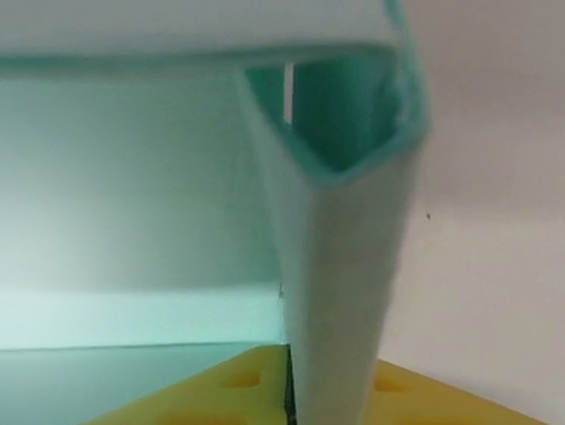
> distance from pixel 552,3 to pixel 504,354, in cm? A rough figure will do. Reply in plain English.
Around 8 cm.
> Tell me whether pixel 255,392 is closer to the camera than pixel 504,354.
Yes.
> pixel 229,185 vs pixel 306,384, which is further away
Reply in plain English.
Looks like pixel 229,185.
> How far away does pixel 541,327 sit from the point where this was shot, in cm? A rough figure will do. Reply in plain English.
About 13 cm.
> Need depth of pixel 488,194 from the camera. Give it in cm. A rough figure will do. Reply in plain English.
About 12 cm.
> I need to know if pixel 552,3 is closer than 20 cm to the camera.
Yes.
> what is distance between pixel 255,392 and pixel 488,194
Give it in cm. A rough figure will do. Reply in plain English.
I'd say 7 cm.
